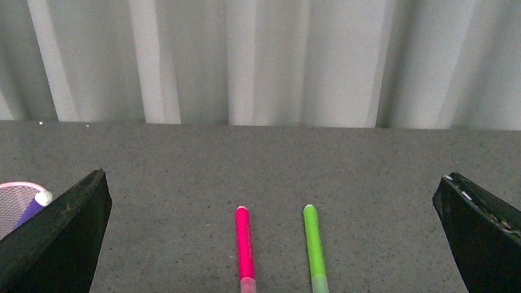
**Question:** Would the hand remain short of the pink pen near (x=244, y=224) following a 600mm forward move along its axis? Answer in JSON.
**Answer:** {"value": false}

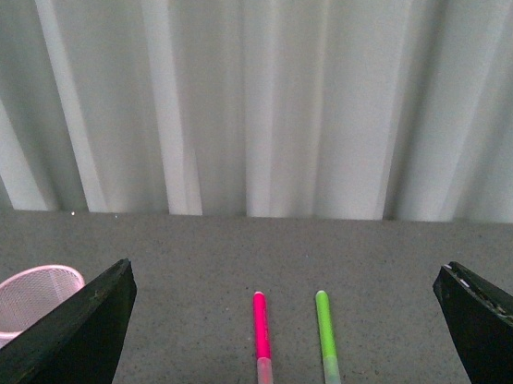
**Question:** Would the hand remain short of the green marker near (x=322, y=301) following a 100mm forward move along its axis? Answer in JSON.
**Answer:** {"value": true}

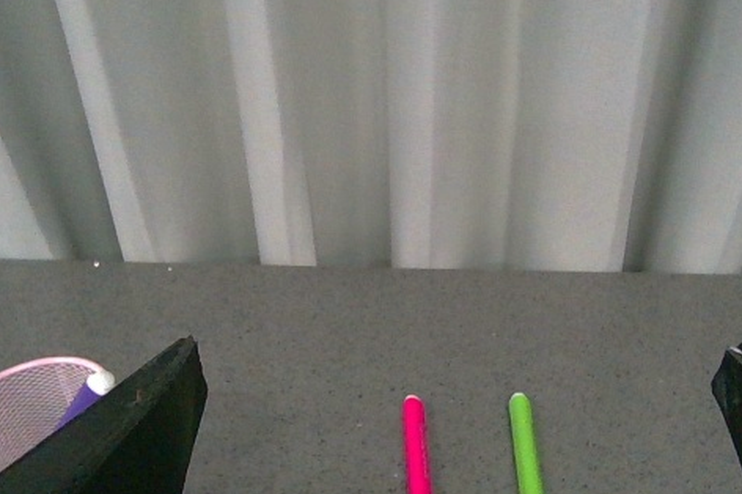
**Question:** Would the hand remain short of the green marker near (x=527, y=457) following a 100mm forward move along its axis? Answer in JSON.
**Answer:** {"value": true}

